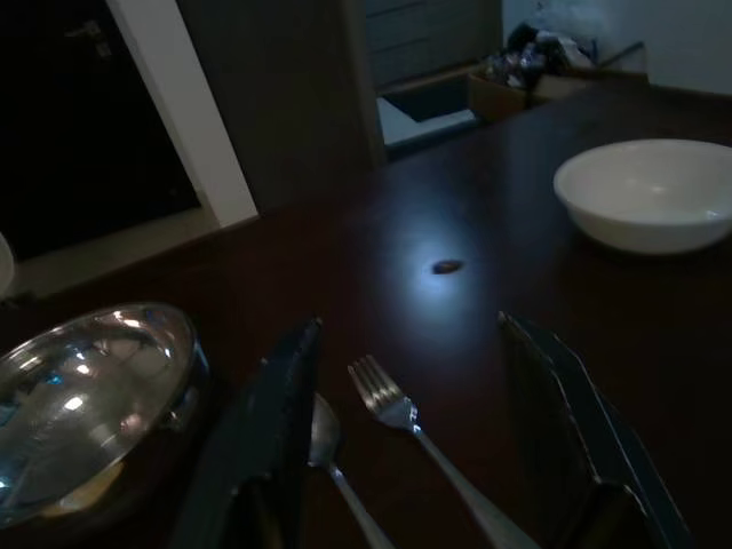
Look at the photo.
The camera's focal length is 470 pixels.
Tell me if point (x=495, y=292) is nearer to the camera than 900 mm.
yep
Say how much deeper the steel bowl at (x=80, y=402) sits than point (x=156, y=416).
Measured from the camera, the steel bowl at (x=80, y=402) sits behind point (x=156, y=416) by 43 mm.
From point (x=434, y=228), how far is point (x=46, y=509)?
The distance from point (x=434, y=228) to point (x=46, y=509) is 387 mm.
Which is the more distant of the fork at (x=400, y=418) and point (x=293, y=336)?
Of the pair the fork at (x=400, y=418) and point (x=293, y=336), the one farther out is the fork at (x=400, y=418).
